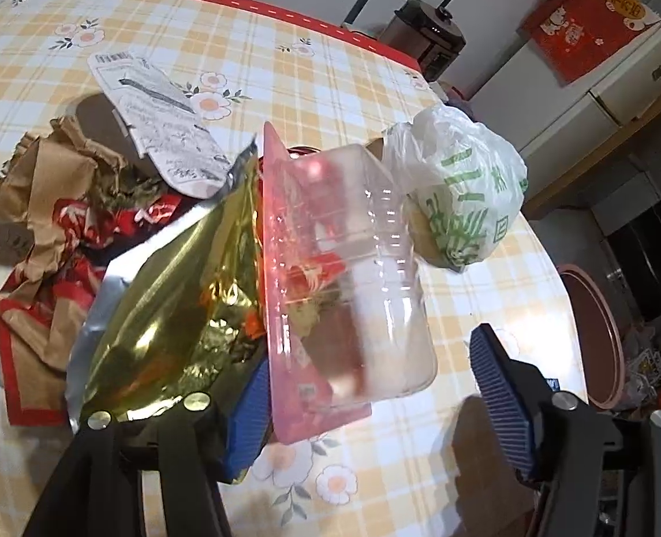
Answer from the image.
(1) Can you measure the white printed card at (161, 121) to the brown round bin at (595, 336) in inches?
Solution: 29
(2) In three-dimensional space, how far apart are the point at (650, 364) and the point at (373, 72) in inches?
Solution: 93
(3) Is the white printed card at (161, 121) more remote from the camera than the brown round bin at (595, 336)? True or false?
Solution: False.
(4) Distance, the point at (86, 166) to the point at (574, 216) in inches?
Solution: 128
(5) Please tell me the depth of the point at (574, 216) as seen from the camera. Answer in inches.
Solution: 99
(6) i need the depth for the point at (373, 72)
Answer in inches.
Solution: 17
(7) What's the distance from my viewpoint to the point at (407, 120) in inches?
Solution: 16
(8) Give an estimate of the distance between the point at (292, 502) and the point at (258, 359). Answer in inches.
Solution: 5
